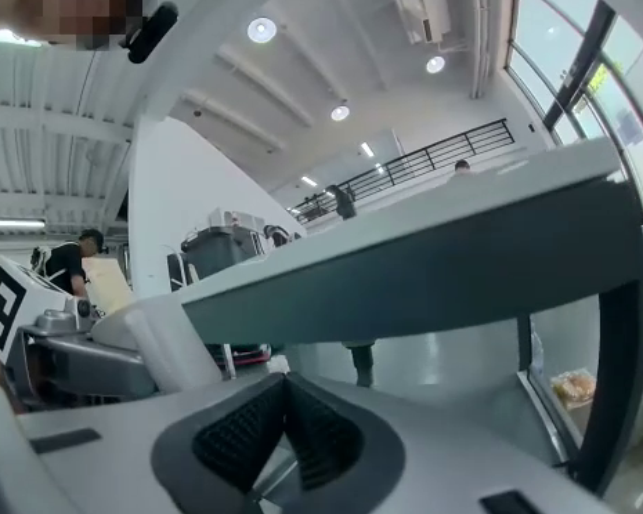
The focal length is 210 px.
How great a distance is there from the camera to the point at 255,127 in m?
6.072

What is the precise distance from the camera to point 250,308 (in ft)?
0.850

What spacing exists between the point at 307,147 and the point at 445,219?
808.7cm

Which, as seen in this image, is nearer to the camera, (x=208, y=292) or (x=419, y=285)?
(x=419, y=285)

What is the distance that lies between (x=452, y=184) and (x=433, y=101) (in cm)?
777.4

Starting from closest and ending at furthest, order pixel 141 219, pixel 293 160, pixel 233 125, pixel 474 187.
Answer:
pixel 474 187 → pixel 141 219 → pixel 233 125 → pixel 293 160

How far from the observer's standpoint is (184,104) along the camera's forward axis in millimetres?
4268

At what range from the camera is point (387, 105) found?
5.926 meters

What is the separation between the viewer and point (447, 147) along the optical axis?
5.292m

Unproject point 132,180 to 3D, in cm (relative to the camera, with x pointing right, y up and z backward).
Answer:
(-151.4, 66.7, -124.2)

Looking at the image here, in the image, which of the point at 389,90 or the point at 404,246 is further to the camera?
the point at 389,90

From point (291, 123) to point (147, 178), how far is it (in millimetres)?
6566

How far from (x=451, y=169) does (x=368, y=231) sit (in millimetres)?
6529

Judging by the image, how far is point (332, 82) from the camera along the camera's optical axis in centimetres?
512.3

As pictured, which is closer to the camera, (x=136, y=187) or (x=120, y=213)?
(x=136, y=187)

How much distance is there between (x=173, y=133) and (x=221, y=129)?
12.652 feet

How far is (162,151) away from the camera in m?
1.499

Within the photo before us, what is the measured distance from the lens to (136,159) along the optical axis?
124.9 centimetres

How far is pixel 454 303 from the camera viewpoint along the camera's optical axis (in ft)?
0.499

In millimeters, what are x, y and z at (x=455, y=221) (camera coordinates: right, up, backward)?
(104, 28, -151)

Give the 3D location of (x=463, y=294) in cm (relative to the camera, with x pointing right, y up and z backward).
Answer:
(11.2, -2.8, -14.8)

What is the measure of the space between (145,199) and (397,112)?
7288 mm

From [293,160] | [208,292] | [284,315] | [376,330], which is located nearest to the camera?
[376,330]
